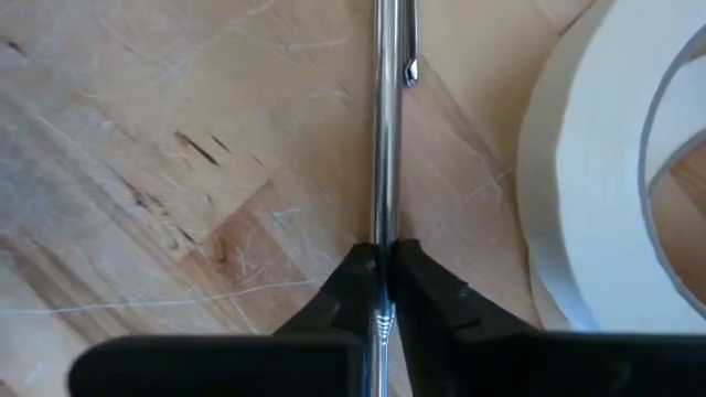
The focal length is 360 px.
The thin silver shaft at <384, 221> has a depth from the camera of 9.6 cm.
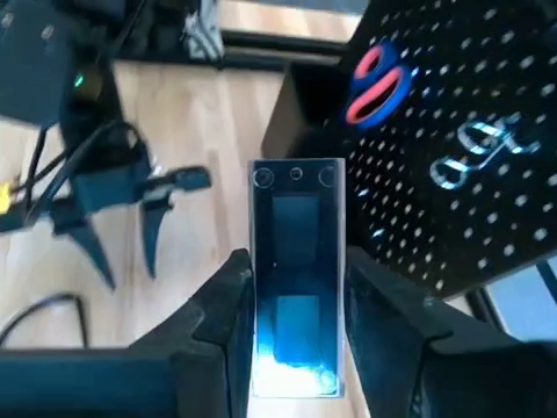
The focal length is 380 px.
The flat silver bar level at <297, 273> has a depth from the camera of 9.6 cm.
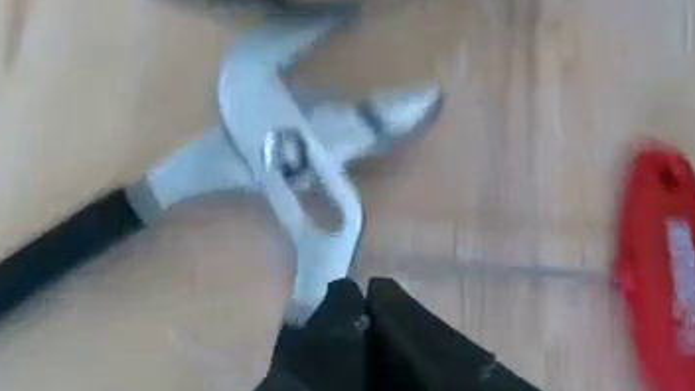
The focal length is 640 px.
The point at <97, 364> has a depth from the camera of 16.6 cm.
